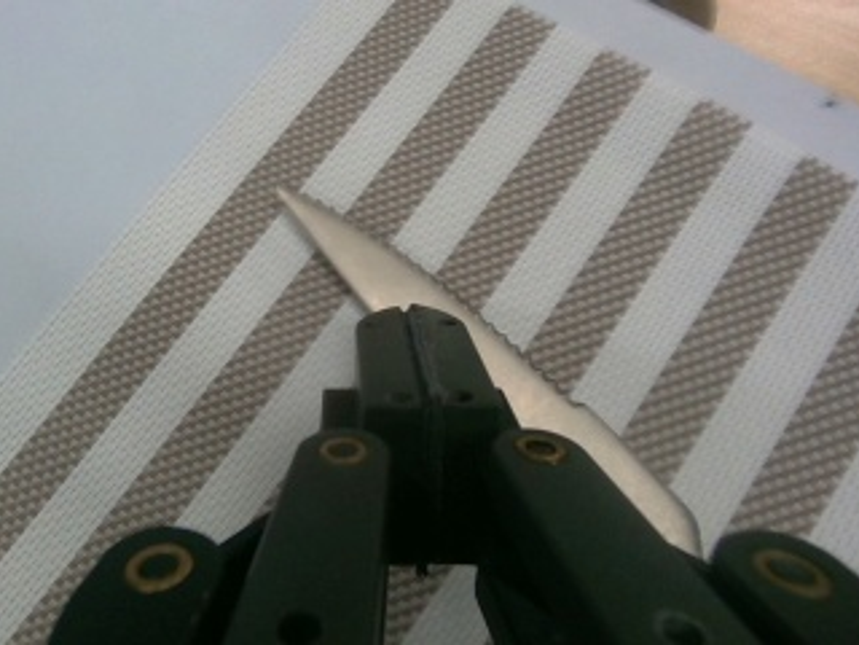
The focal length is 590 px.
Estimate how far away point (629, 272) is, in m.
0.114
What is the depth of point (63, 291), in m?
0.122
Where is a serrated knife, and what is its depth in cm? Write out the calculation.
Pixel: (387, 275)
Edge pixels: (276, 198), (693, 518)
Size in the image = sqrt((693 - 276)^2 + (518 - 198)^2) = 526 px
Actual size: about 9.6 cm
Distance from the camera = focal length * actual size / size in the image = 590 * 9.6 / 526 = 10.8 cm
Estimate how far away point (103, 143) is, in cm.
13.0
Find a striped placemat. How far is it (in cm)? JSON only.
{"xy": [616, 243], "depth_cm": 11.5}
